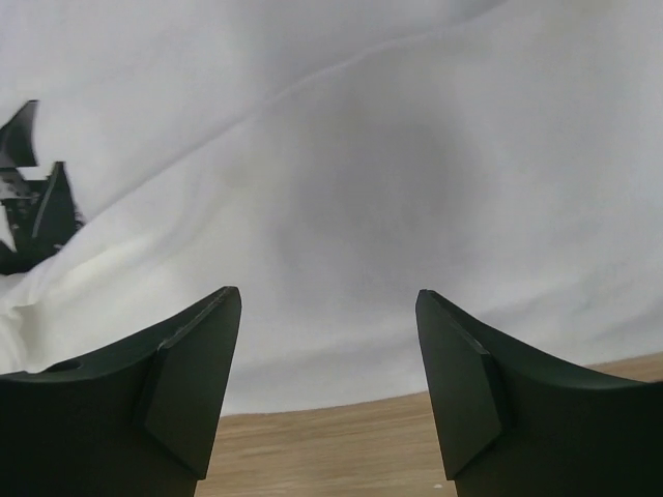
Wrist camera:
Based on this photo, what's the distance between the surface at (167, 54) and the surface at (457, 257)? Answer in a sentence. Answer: It's about 15.6 cm.
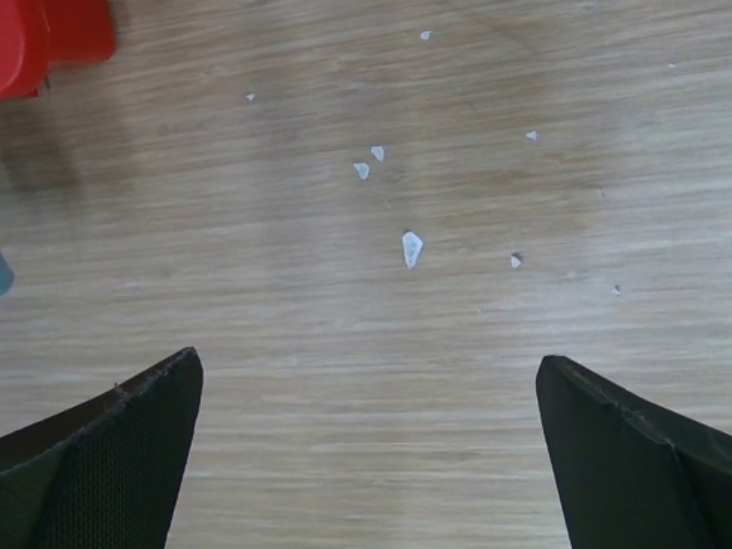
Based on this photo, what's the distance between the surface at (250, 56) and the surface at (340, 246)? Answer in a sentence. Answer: It's about 9.2 cm.
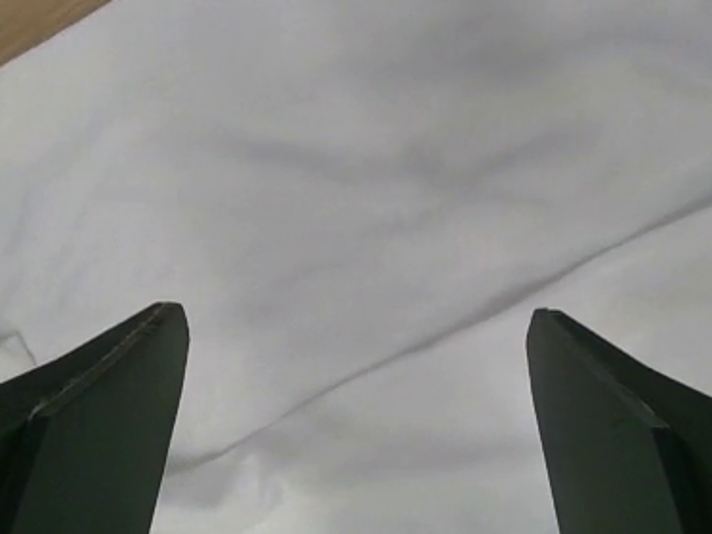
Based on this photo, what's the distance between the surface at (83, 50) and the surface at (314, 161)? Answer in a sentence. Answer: It's about 11.6 cm.
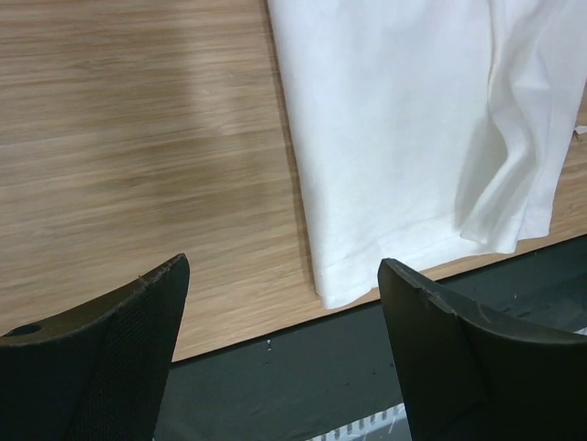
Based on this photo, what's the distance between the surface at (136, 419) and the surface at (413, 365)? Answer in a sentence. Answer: It's about 8.3 cm.
